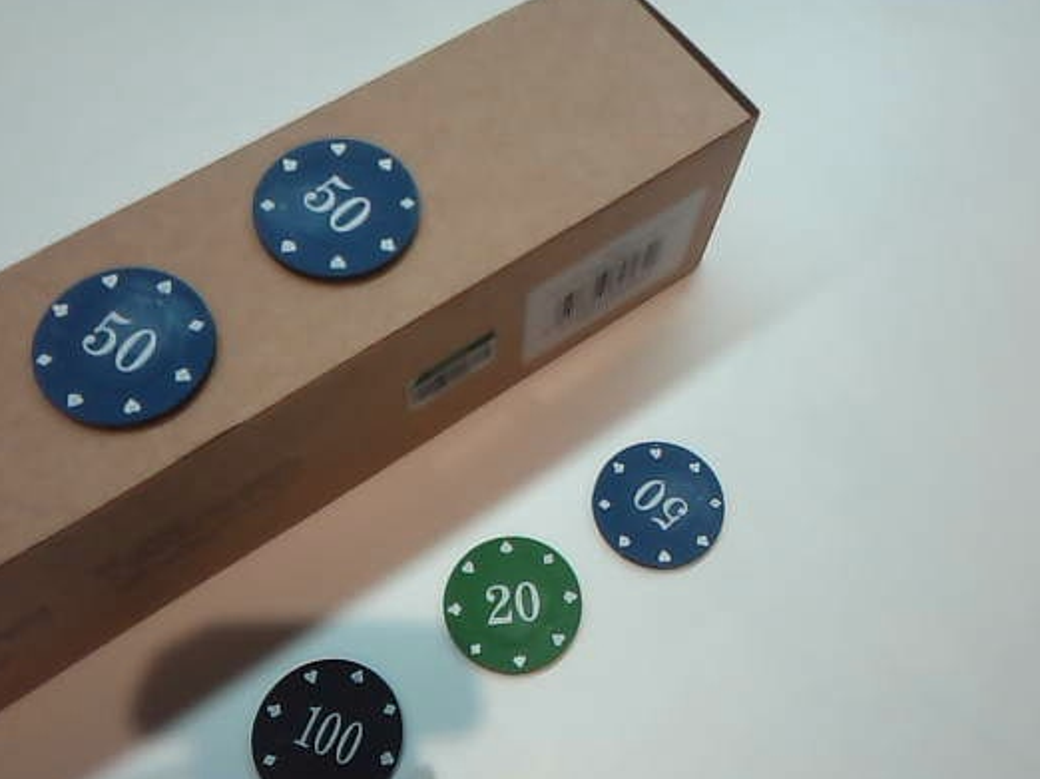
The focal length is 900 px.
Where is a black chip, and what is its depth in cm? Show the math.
Pixel: (327, 738)
Opposite edges: (252, 738), (403, 738)
Size in the image = 403 − 252 = 151 px
Real size ≈ 3.9 cm
Depth = focal length × real size / size in the image = 900 × 3.9 / 151 = 23.2 cm
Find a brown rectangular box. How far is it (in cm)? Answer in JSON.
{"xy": [517, 130], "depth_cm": 22.7}
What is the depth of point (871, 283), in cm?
29.6
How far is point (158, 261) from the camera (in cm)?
21.0
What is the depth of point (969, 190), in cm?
31.1
